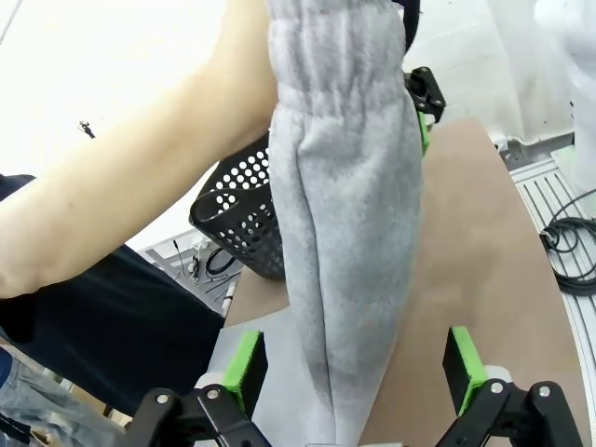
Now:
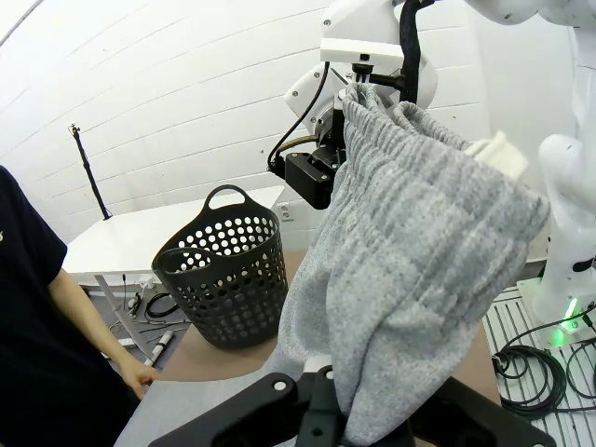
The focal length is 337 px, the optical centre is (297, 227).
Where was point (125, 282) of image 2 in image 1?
[179, 249]
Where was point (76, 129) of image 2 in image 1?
[86, 125]
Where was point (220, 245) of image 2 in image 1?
[250, 183]
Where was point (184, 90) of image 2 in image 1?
[178, 52]
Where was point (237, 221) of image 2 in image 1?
[259, 154]
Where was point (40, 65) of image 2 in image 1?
[31, 82]
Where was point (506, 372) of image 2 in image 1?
[558, 247]
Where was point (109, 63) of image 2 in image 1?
[96, 54]
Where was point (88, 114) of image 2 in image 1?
[94, 107]
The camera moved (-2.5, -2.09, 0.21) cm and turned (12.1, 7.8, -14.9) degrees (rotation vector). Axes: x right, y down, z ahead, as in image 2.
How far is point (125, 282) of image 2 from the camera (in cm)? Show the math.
In image 1: (179, 249)
Lens distortion: too large to triangulate
Estimated depth ≈ 259.0 cm
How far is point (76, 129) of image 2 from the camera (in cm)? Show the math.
In image 1: (86, 125)
Lens distortion: too large to triangulate
Estimated depth ≈ 149.4 cm
